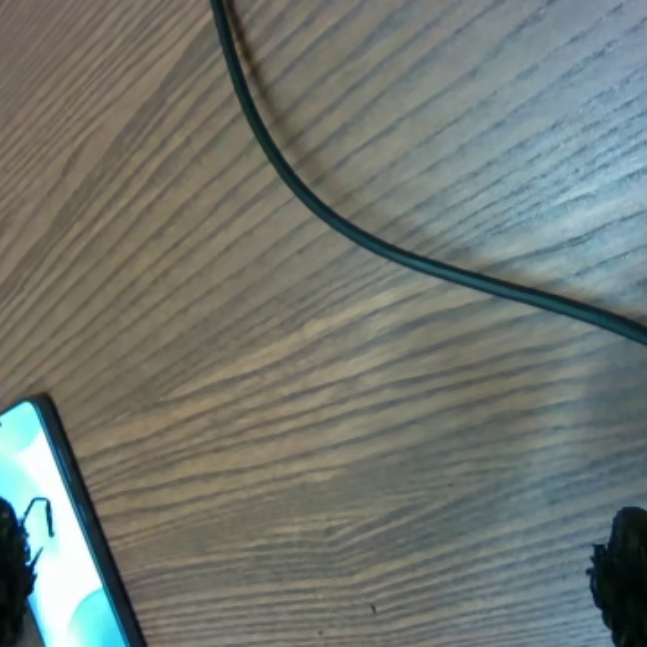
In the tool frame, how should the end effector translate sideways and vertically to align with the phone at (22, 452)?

left 6.3 inches, down 4.5 inches

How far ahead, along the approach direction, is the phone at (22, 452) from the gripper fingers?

6.8 inches

